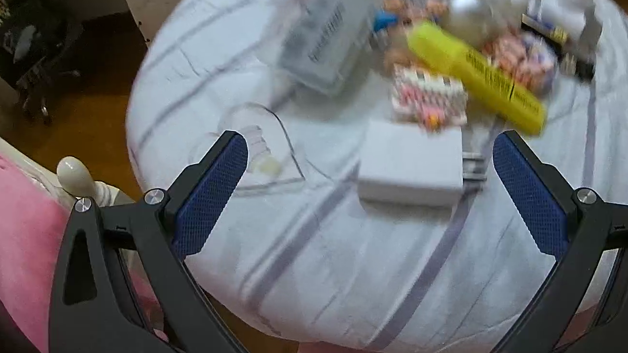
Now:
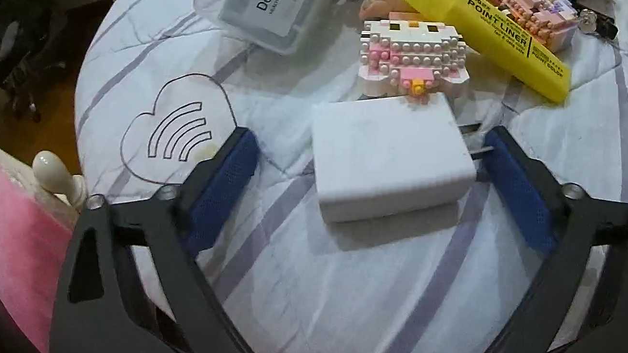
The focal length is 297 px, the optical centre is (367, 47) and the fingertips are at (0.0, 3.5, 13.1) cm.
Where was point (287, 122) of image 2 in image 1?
[331, 143]
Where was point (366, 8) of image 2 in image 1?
[388, 58]
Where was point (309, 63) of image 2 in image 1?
[345, 99]
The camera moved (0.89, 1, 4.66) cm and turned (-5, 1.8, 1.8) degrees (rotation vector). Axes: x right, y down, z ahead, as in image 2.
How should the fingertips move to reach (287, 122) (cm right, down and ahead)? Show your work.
Match in image 1: (331, 143)
Lens distortion: small
Corrected for the turn = (331, 143) rotated by (5, -1.8, -1.8) degrees = (325, 117)
Disparity in x = 325 - 287 = 38 px
Pixels from centre = 325 - 367 = -42 px
Depth = (focal length * move right - pixels from centre * move ahead) / disparity = (297 * 0.89 - (-42) * 4.66) / 38 = (264.33 - (-195.72)) / 38 = 460.05 / 38 = 12.1 cm
Right of the camera: about -3.4 cm
Down from the camera: about 3.2 cm
Offset = (right, down, depth) - fingertips = (-3.4, 3.2, 12.1) - (0.0, 3.5, 13.1) = (-3.4, -0.3, -1.0) cm
Between the fingers? maybe
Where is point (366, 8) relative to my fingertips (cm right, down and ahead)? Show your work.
Match in image 1: (388, 58)
Lens distortion: small
Corrected for the turn = (388, 58) rotated by (5, -1.8, -1.8) degrees = (379, 32)
Disparity in y = 32 - 8 = 24 px
Pixels from centre = 32 - 47 = -15 px
Depth = (focal length * move down - pixels from centre * move ahead) / disparity = (297 * 1 - (-15) * 4.66) / 24 = (297 - (-69.9)) / 24 = 366.9 / 24 = 15.3 cm
Right of the camera = (x - centre x) * depth / focal length = (366 - 367) * 15.3 / 297 = -0.1 cm
Down from the camera = (y - centre y) * depth / focal length = (8 - 47) * 15.3 / 297 = -2.0 cm
Offset = (right, down, depth) - fingertips = (-0.1, -2.0, 15.3) - (0.0, 3.5, 13.1) = (-0.1, -5.5, 2.2) cm
Between the fingers? no
